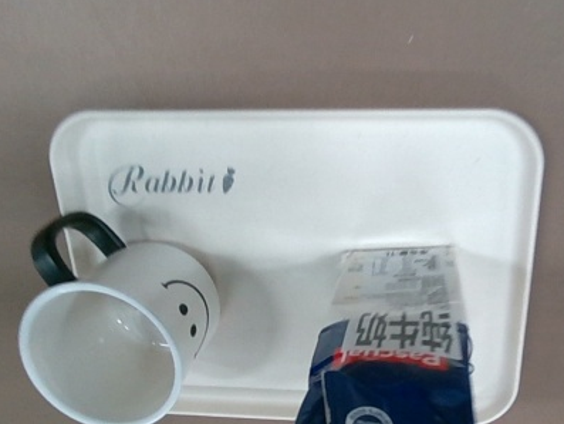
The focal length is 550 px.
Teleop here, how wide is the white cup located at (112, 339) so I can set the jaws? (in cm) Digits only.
8.9
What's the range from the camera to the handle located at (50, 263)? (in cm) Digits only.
30.0
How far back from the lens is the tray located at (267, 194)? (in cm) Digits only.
35.5
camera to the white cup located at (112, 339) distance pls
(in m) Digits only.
0.364
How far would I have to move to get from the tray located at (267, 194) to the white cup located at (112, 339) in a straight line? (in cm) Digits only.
14.2
